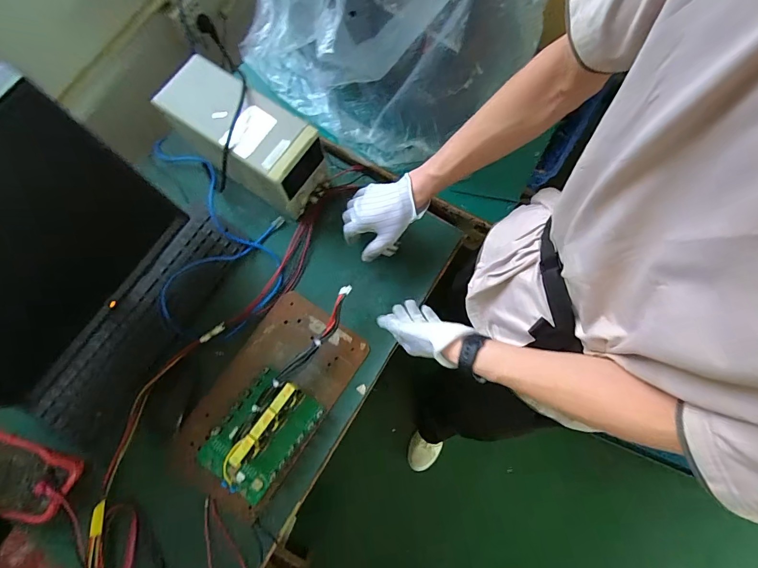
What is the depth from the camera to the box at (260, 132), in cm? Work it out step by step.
Opposite edges: (168, 80), (319, 187)
Actual span across the line of sight ≈ 31.7 cm
Span in pixels = √((319 - 168)² + (187 - 80)²) = 185 px
Focal length ≈ 380 px
Distance from the camera = focal length · actual span / span in pixels = 380 · 31.7 / 185 = 65.1 cm
